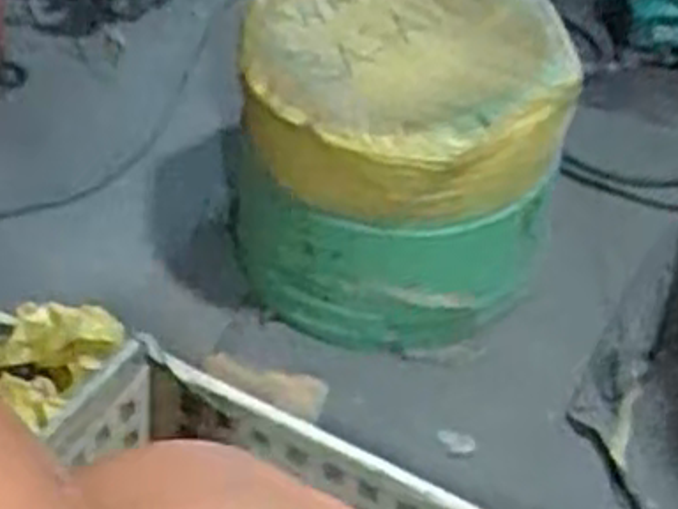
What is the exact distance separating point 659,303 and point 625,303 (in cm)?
2.7

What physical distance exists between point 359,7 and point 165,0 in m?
0.49

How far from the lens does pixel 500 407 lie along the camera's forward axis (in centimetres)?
91.1

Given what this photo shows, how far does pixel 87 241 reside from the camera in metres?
1.12

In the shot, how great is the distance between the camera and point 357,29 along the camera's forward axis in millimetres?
951

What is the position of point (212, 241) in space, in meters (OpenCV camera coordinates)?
(-0.115, -0.012, 1.126)

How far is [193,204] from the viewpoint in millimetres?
1170

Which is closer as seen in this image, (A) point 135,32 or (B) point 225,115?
(B) point 225,115

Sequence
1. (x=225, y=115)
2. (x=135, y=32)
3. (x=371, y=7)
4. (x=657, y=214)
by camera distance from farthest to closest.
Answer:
(x=135, y=32) → (x=225, y=115) → (x=657, y=214) → (x=371, y=7)

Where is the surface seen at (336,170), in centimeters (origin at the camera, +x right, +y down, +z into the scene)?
(-0.2, -5.9, 87.3)

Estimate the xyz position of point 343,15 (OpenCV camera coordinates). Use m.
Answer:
(0.003, -0.183, 0.958)

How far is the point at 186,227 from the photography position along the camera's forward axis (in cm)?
115.8

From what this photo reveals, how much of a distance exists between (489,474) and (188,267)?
39.2cm

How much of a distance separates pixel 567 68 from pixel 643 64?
445 mm

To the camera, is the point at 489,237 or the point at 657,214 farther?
the point at 657,214

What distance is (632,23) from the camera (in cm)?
126.8

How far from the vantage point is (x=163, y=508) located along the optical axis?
27.0 centimetres

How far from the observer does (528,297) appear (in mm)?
988

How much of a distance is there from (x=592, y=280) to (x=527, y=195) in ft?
0.54

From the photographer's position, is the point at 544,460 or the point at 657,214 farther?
the point at 657,214

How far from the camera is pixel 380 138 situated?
0.85 m

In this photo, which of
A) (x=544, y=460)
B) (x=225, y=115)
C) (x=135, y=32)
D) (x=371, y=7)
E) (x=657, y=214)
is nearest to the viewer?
(x=544, y=460)

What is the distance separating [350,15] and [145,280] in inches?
11.76
